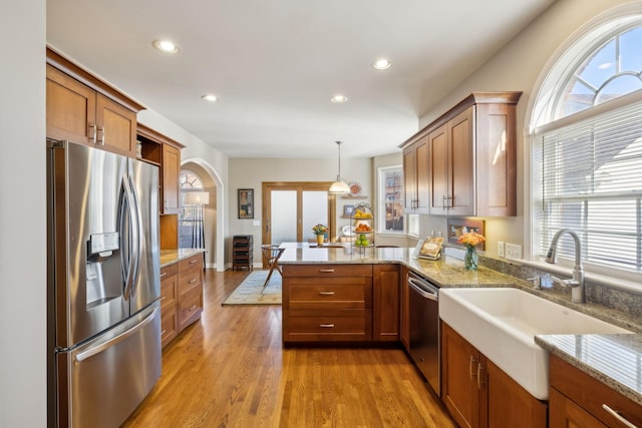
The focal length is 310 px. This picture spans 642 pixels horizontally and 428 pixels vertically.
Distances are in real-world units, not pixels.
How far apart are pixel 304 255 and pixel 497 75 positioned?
241 cm

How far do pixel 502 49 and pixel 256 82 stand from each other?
6.98ft

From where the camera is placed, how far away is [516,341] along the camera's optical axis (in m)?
1.26

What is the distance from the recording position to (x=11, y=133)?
1.17 m

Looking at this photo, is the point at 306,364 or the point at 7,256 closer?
the point at 7,256

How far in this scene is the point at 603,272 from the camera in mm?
1613

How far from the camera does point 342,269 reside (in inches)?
116

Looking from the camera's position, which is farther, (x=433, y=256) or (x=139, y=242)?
(x=433, y=256)

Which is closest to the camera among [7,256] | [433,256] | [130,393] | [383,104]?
[7,256]

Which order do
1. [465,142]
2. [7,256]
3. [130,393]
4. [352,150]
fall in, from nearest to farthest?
[7,256]
[130,393]
[465,142]
[352,150]

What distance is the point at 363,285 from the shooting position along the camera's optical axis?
2.94 metres

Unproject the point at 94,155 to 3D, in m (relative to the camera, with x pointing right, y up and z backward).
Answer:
(-1.24, 0.32, -1.68)

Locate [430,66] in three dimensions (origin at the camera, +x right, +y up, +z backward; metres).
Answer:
(0.96, 1.28, -2.67)

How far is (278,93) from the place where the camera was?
10.8 feet

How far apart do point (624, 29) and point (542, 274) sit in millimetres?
1380

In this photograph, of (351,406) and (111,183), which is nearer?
(111,183)

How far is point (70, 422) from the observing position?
155 cm

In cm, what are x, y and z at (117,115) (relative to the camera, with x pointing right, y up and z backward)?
(-159, 77, -241)

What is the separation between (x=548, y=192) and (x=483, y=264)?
826 millimetres

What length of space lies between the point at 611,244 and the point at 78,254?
9.00 feet

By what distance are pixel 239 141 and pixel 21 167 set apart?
4550mm

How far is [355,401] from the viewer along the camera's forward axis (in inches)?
86.7

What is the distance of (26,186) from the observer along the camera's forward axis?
1240 millimetres
